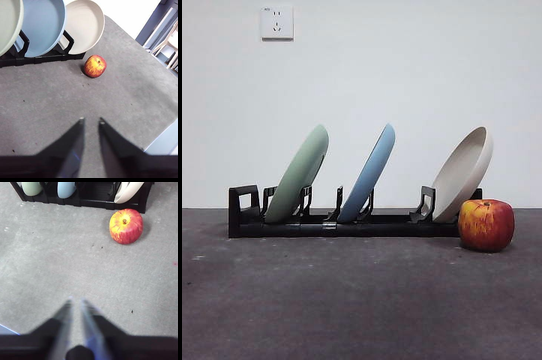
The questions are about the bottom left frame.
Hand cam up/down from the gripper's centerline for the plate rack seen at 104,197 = up
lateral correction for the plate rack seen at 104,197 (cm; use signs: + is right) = 7.7
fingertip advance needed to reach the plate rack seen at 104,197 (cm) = 39.8
